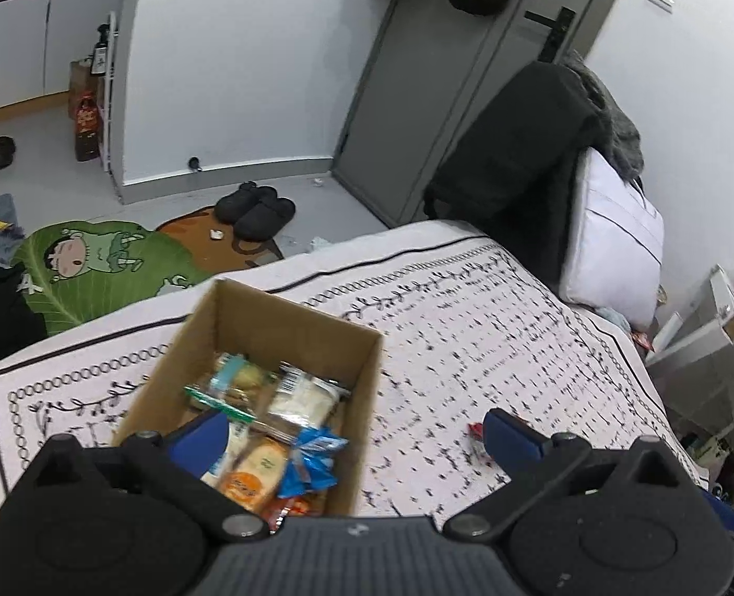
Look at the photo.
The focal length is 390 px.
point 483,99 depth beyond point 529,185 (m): 0.482
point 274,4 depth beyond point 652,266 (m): 0.269
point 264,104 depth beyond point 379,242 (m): 0.654
